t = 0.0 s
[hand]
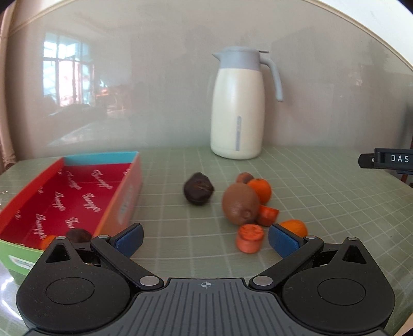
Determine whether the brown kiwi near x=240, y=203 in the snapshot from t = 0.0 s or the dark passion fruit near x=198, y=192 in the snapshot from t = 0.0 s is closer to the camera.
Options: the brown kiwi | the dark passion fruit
the brown kiwi
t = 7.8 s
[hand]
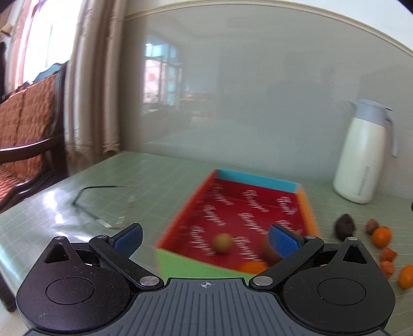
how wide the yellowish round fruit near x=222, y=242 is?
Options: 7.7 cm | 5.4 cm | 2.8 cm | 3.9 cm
2.8 cm
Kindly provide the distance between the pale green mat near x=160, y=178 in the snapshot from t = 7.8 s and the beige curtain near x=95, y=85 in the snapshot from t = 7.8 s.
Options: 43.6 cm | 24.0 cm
43.6 cm
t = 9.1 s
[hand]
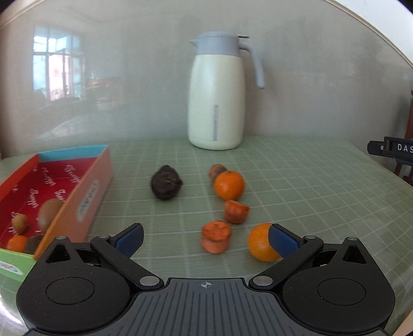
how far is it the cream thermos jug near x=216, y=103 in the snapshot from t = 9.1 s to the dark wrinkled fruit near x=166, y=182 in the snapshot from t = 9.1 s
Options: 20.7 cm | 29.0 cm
20.7 cm
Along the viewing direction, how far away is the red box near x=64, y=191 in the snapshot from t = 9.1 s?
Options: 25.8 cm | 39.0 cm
25.8 cm
